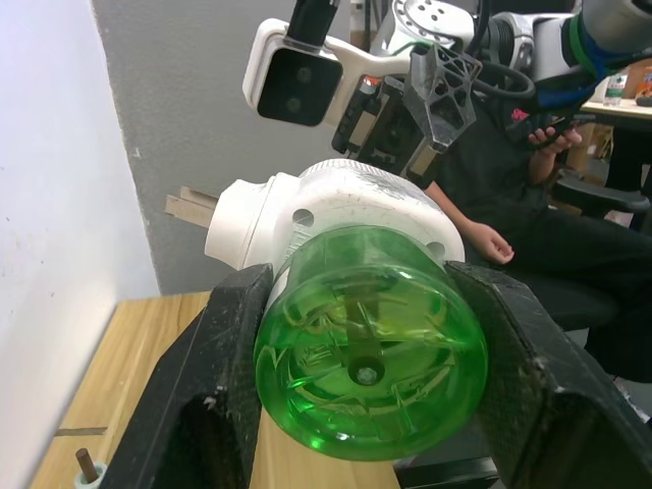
The real-world width of the green liquid bottle is close to 4.1 centimetres.
